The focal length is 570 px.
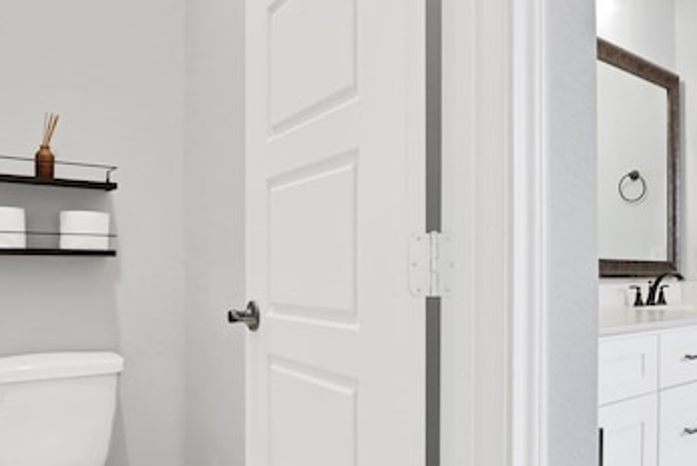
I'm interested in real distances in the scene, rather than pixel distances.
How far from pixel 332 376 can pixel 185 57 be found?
5.06 feet

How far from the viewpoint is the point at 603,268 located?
2.27 meters

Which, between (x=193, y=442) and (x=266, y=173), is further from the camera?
(x=193, y=442)

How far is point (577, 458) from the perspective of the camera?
31.6 inches

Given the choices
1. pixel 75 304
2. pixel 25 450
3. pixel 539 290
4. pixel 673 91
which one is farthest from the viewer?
pixel 673 91

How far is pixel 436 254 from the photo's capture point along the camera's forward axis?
2.82 ft

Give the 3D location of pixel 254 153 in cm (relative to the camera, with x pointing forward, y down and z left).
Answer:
(135, -17, 21)

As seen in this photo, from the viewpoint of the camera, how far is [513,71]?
0.79 metres

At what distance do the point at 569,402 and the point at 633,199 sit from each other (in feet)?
6.37

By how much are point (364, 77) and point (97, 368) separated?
1295 millimetres

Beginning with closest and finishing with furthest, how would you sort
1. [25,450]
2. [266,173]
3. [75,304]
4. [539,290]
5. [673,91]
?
[539,290], [266,173], [25,450], [75,304], [673,91]

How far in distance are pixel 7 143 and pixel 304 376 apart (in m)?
1.34

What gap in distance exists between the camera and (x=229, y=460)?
67.5 inches

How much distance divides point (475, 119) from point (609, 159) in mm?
1832

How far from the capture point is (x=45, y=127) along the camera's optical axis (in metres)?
1.95

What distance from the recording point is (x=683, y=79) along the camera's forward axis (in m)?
2.71

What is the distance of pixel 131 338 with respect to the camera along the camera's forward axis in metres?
2.02

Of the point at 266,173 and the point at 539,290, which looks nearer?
the point at 539,290

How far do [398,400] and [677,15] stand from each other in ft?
9.14

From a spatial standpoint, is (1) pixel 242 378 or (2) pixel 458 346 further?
(1) pixel 242 378

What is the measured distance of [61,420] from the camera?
170 cm

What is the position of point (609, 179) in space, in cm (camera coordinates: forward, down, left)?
(239, -23, -113)

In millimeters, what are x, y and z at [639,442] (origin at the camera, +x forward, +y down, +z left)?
(1381, 546, -760)
